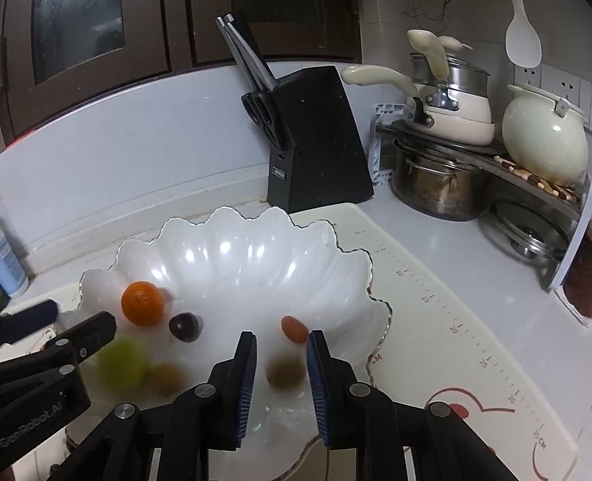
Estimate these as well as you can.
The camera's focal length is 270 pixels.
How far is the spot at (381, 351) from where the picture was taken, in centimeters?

It's about 22.4 centimeters away.

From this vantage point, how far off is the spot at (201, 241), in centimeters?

The camera is 30.2 centimeters from the spot at (201, 241).

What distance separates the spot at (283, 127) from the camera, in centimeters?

Estimated at 34.9 centimeters.

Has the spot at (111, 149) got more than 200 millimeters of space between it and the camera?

Yes.

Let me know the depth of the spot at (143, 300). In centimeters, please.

The spot at (143, 300) sits about 22.9 centimeters away.

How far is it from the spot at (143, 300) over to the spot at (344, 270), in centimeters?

approx 19.5 centimeters

